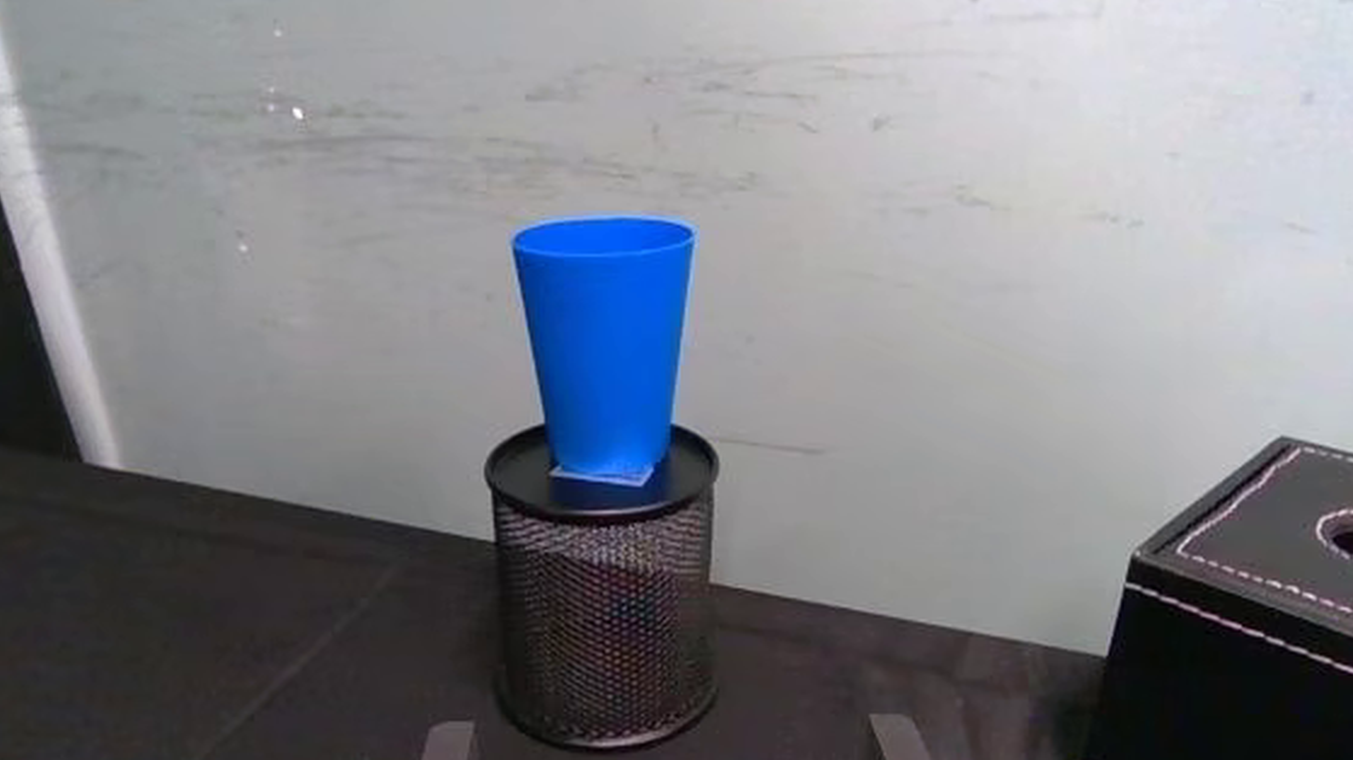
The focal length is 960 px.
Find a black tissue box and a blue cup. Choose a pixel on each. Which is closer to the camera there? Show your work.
Black tissue box: pixel (1235, 727), depth ≈ 27.0 cm
Blue cup: pixel (606, 279), depth ≈ 30.2 cm
Depths: 27.0 < 30.2
Closer: black tissue box
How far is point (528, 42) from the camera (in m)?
0.654
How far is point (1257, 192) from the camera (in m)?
0.515
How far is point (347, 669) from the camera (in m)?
0.395
